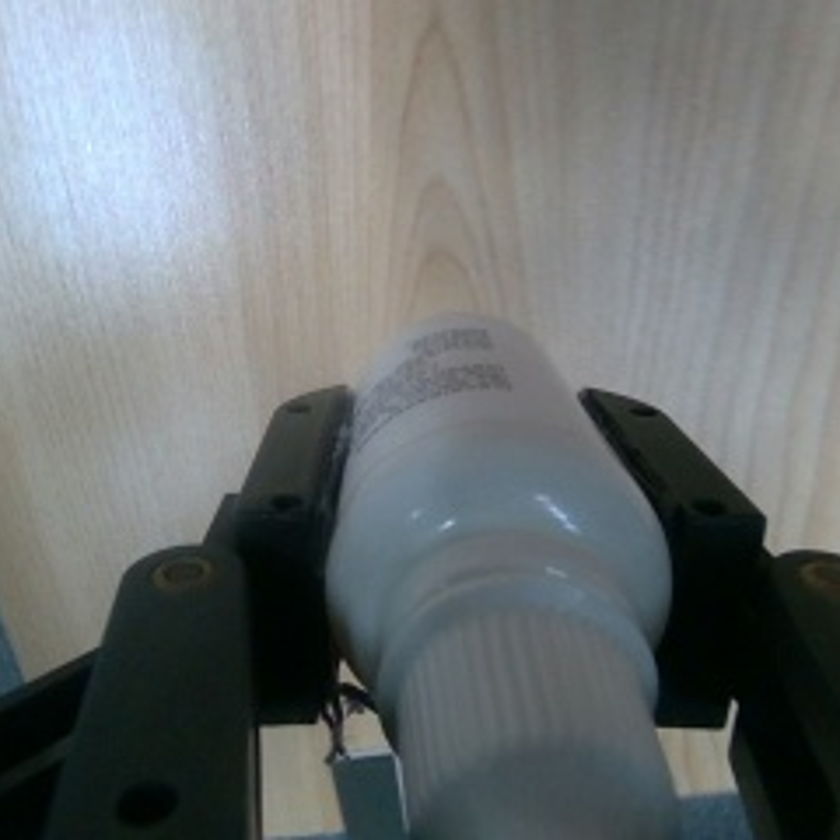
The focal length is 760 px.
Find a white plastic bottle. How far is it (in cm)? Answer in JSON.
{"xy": [498, 572], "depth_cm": 6.3}
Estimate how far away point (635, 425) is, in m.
0.092
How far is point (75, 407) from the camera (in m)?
0.183
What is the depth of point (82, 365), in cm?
17.8
